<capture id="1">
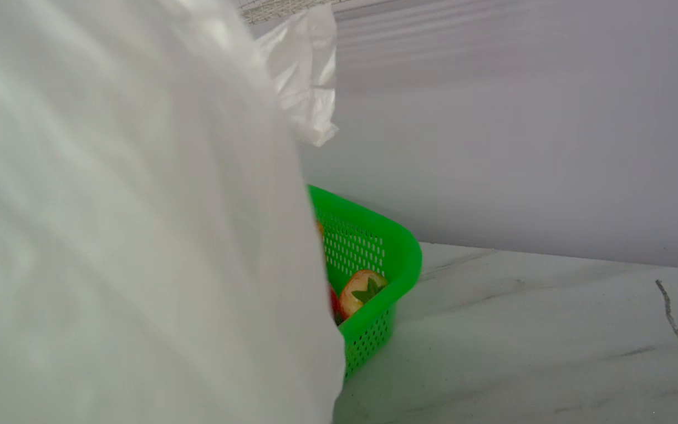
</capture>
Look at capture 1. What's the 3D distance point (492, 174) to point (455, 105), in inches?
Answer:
The vector from point (492, 174) to point (455, 105) has a length of 3.6 inches.
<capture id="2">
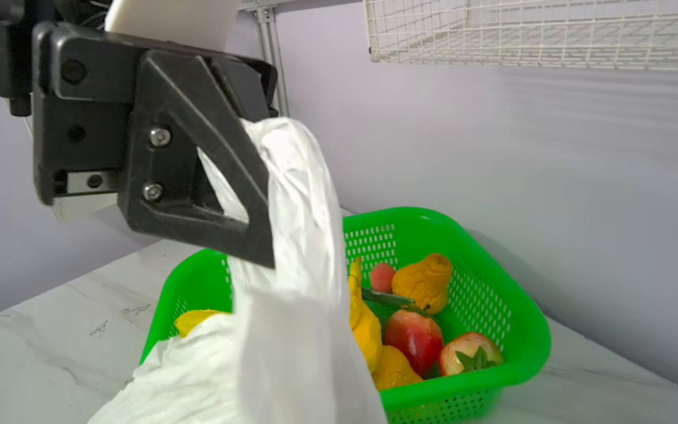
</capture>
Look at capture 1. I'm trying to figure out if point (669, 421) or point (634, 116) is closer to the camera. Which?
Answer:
For point (669, 421) versus point (634, 116), closer to the camera is point (669, 421).
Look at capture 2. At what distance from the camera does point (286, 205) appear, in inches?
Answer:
From where the picture was taken, point (286, 205) is about 4.2 inches away.
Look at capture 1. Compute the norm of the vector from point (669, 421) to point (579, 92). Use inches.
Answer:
Between point (669, 421) and point (579, 92), the distance is 10.4 inches.
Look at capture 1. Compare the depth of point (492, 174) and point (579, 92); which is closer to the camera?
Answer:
Depth-wise, of point (492, 174) and point (579, 92), the nearer is point (579, 92).
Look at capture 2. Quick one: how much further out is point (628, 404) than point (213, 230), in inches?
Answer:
The extra depth of point (628, 404) over point (213, 230) is 11.3 inches.
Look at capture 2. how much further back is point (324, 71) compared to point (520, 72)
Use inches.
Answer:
The offset in depth of point (324, 71) relative to point (520, 72) is 10.1 inches.
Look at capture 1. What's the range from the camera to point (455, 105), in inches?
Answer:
Relative to the camera, point (455, 105) sits at a depth of 17.5 inches.
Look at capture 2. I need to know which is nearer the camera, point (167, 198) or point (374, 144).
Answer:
When point (167, 198) and point (374, 144) are compared by distance to the camera, the closer is point (167, 198).
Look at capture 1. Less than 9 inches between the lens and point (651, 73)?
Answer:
no
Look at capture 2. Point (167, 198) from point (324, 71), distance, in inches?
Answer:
The real-world distance between point (167, 198) and point (324, 71) is approximately 23.9 inches.
